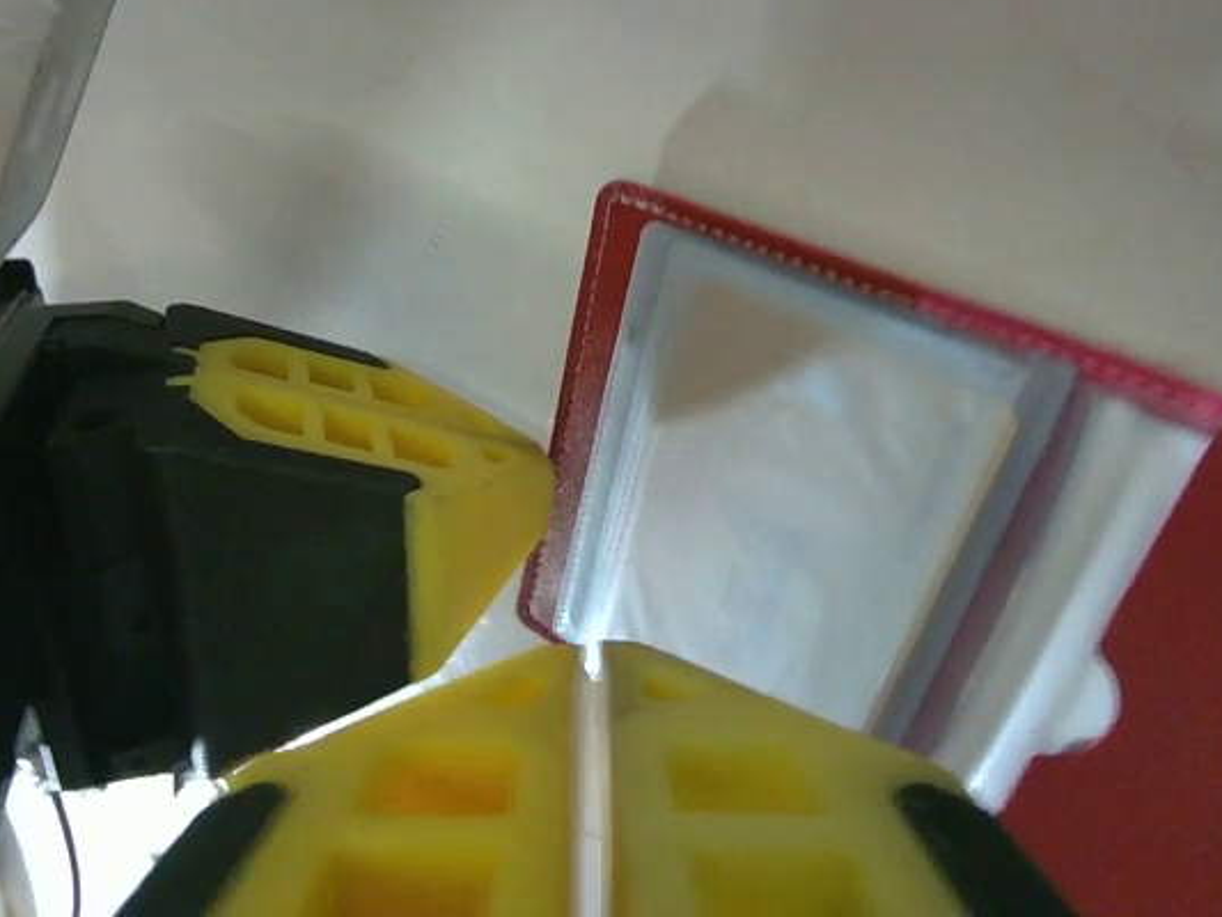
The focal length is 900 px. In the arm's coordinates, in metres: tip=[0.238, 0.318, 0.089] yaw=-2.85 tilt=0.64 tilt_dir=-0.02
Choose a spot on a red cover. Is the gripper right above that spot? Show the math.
Red cover: at (1188, 814)
Spot straight below the gripper: (822, 490)
Offset right in the image ≈ 0.055 m
Offset up in the image ≈ -0.039 m
Image right, in the arm's axes = (cos(yaw), sin(yaw)) = (cos(-2.85), sin(-2.85)) = (-0.958, -0.287)
Image up, in the arm's axes = (-sin(yaw), cos(yaw)) = (0.287, -0.958)
Move = offset right · image right + offset up · image up = 0.055 · (-0.958, -0.287) + (-0.039) · (0.287, -0.958) = (-0.064, 0.022) m
Goal = tip + move = (0.238, 0.318) + (-0.064, 0.022) = (0.174, 0.340) m
Length of the move = √((-0.064)² + 0.022²) = 0.068 m
Lined up (within 0.02 m)? 0.068 ≥ 0.02, so no
